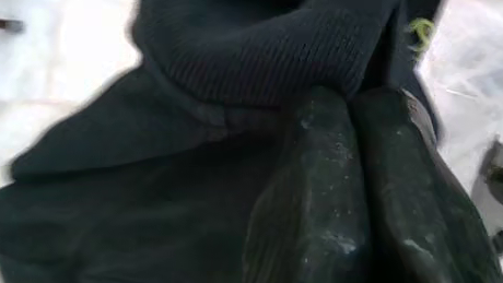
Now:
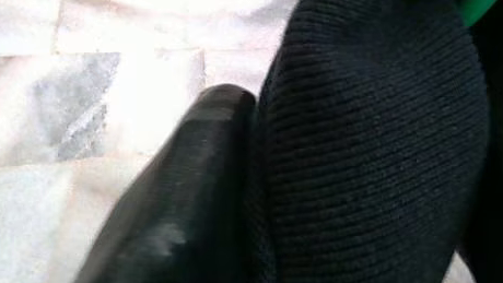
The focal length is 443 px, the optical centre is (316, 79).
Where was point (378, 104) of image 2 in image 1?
moved
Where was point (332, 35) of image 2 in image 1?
moved
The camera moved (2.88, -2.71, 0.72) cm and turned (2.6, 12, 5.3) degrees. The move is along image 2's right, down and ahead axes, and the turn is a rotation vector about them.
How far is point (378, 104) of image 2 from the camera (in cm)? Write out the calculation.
Match in image 1: it moved, so can't triangulate
Estimated depth ≈ 6.1 cm
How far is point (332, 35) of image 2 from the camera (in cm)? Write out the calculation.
Match in image 1: it moved, so can't triangulate
Estimated depth ≈ 6.1 cm
